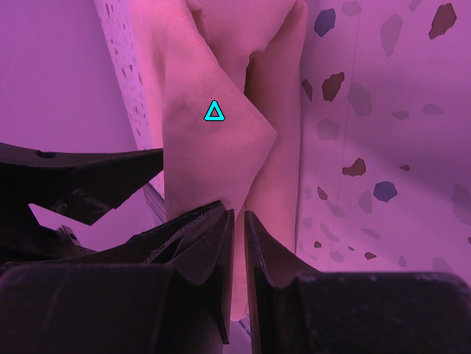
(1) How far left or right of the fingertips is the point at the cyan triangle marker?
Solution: 11 mm to the left.
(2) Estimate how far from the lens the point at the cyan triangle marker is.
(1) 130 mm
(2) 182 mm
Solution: 1
